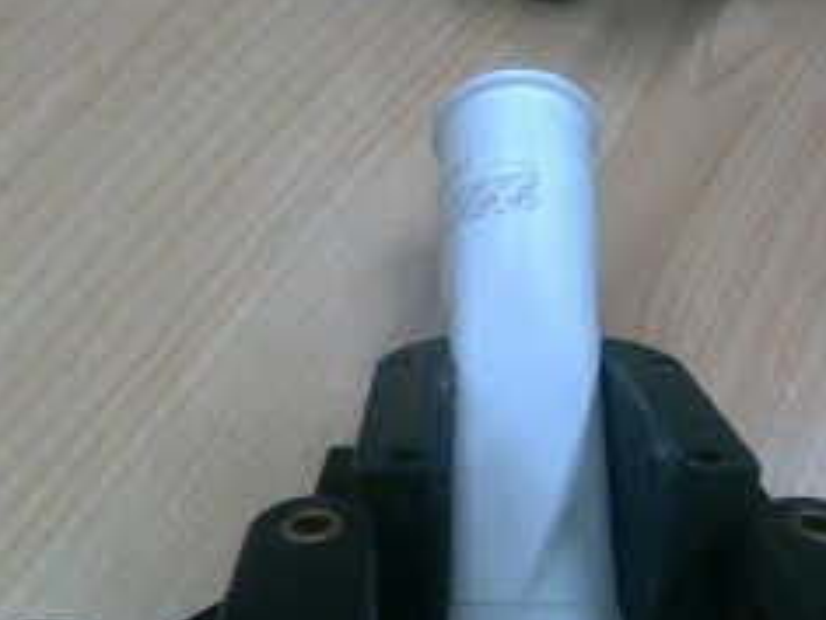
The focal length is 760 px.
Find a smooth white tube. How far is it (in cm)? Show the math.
Location: (519, 383)
Edges: (457, 397), (601, 394)
Apparent size = sqrt((601 - 457)^2 + (397 - 394)^2) = 144 px
Real size: about 1.8 cm
Distance = focal length * real size / apparent size = 760 * 1.8 / 144 = 9.5 cm
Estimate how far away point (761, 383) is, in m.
0.130
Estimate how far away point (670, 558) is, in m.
0.077
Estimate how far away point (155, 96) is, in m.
0.170
